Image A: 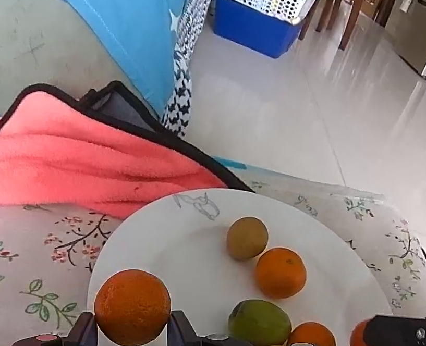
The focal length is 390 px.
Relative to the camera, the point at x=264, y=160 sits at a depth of 996mm.
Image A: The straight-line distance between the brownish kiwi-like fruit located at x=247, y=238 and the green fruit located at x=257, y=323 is 64mm.
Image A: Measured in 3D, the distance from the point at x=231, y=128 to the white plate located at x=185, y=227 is 840mm.
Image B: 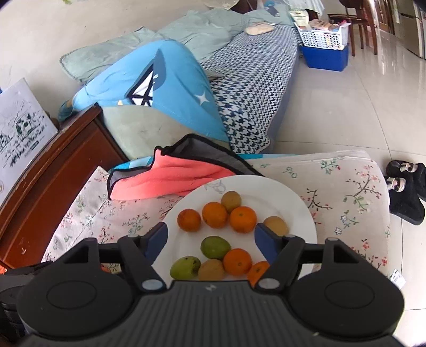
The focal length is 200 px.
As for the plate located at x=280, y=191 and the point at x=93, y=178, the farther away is the point at x=93, y=178.
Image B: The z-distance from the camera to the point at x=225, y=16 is 1194mm.
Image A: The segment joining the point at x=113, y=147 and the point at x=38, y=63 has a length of 117mm.
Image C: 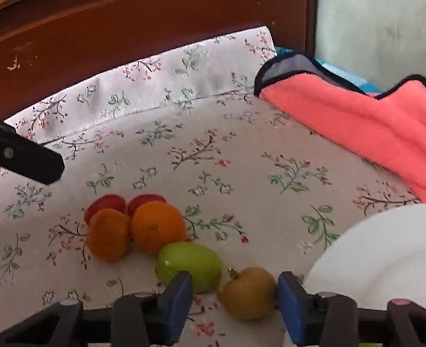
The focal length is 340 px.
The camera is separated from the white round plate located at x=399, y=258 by 172mm.
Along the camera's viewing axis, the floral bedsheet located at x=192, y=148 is 282mm out.
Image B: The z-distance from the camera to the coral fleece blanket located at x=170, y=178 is 335mm.
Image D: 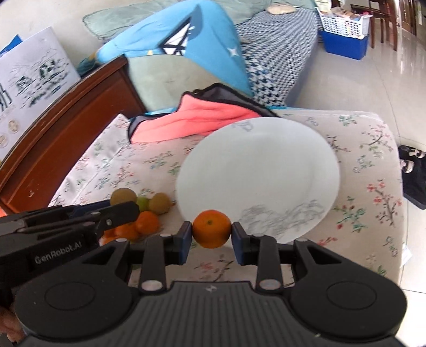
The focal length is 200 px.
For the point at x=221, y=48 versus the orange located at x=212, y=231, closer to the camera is the orange located at x=212, y=231.
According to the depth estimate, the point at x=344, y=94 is 830mm from the camera.
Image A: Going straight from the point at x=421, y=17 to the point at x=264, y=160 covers 2563mm.
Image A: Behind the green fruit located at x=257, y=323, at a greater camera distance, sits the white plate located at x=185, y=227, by 63mm.
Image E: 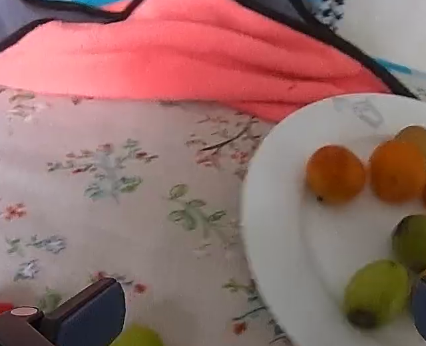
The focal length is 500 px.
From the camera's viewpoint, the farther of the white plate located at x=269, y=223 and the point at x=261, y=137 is the point at x=261, y=137.
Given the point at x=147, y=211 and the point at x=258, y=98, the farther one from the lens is the point at x=258, y=98.
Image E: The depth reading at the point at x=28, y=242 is 228mm.
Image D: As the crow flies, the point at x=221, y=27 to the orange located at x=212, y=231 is 343mm.
